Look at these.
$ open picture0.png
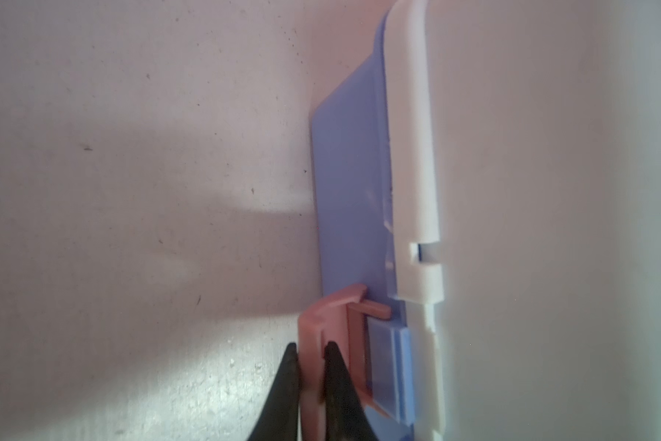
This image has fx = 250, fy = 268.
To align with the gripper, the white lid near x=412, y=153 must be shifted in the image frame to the left.
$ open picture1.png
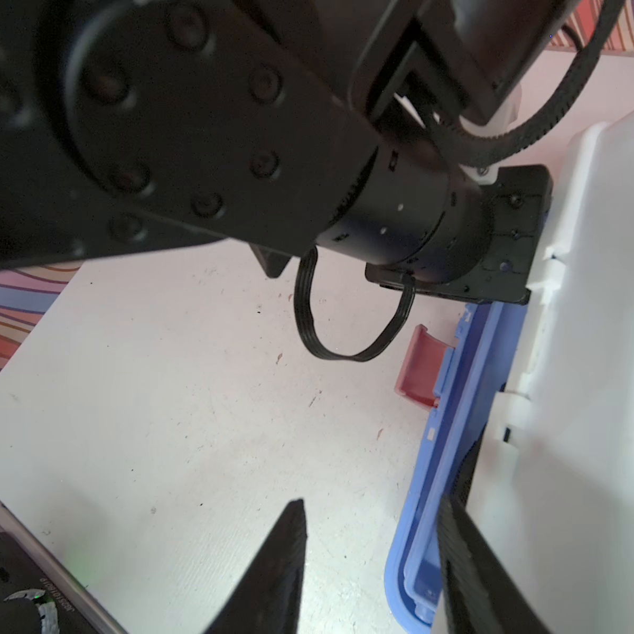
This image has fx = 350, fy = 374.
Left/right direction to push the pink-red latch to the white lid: right.
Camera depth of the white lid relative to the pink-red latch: closer.
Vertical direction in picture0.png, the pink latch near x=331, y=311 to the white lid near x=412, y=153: up.
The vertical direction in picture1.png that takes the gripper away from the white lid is down.
